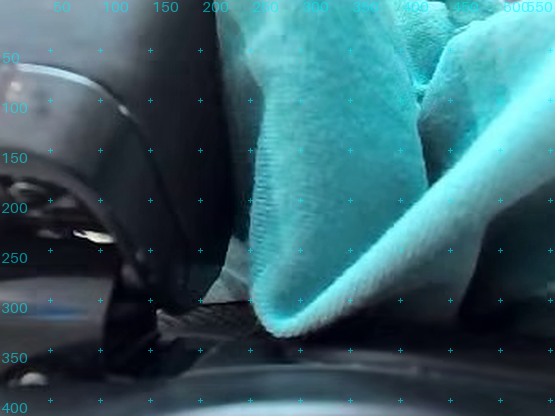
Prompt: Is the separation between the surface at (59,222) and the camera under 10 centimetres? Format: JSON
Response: {"result": true}

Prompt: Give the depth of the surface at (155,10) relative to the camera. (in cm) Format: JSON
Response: {"result_cm": 6.2}

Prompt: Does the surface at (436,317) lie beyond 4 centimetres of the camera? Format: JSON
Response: {"result": true}

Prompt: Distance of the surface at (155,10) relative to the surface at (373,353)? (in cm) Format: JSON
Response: {"result_cm": 5.1}

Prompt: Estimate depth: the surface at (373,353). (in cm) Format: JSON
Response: {"result_cm": 5.7}

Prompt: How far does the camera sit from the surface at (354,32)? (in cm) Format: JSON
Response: {"result_cm": 6.0}

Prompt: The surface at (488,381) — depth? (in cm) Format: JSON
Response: {"result_cm": 5.3}

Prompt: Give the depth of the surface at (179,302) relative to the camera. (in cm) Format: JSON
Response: {"result_cm": 6.3}

